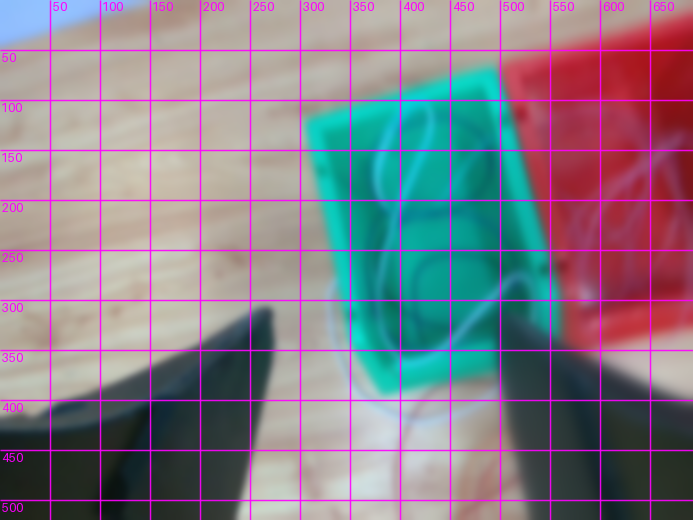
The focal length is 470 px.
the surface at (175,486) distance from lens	8.4 centimeters.
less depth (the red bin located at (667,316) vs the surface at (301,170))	The red bin located at (667,316).
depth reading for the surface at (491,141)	30.0 centimeters.
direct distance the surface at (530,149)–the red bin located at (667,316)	12.9 centimeters.
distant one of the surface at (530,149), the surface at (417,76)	The surface at (417,76).
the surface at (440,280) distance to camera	33.8 centimeters.
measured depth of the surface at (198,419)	9.3 centimeters.
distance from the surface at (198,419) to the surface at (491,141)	26.4 centimeters.
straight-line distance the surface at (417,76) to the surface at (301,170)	11.6 centimeters.
